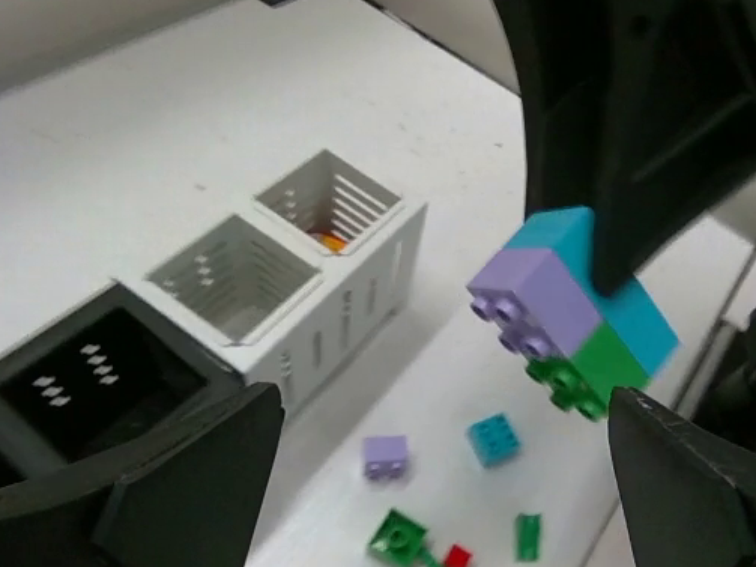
From the end effector fingertips to the black bin at (83, 373) it is 30.0 centimeters.
